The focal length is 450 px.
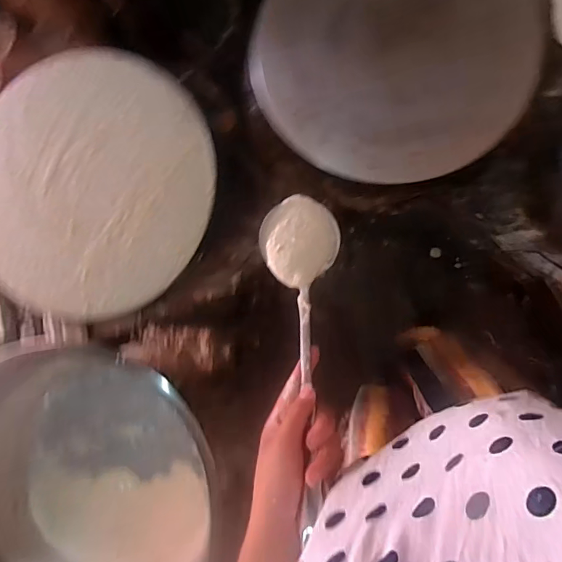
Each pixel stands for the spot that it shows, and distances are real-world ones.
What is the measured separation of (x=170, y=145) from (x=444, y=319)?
41.91 inches

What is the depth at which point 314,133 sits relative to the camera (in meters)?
0.589

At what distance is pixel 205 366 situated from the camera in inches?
43.33

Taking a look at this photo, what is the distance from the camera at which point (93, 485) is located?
40.12 inches

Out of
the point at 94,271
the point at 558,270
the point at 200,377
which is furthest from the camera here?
the point at 200,377

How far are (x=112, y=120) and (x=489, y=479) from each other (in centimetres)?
61.1

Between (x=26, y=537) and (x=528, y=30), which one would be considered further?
(x=26, y=537)

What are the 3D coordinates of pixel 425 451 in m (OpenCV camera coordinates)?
(0.118, 0.133, 0.364)

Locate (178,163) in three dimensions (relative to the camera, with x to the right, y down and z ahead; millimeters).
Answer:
(-139, -168, 616)

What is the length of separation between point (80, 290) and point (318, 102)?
423mm

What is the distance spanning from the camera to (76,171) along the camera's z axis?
25.24 inches

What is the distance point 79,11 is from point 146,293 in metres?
0.759

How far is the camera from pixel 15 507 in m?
0.997

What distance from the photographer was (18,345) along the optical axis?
1.247 metres

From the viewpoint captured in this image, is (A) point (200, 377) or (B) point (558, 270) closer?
(B) point (558, 270)

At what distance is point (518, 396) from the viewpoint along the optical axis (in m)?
0.367

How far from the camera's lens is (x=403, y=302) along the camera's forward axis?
1.414 m

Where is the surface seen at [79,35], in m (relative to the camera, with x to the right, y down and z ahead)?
(-0.456, -0.569, 1.002)

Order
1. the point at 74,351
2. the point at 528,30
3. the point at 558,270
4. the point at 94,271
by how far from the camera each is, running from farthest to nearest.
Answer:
the point at 74,351
the point at 558,270
the point at 94,271
the point at 528,30

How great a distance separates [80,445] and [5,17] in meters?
0.897

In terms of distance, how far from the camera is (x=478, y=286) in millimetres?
1338

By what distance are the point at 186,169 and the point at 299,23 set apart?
25.1cm

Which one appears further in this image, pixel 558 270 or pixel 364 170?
pixel 558 270
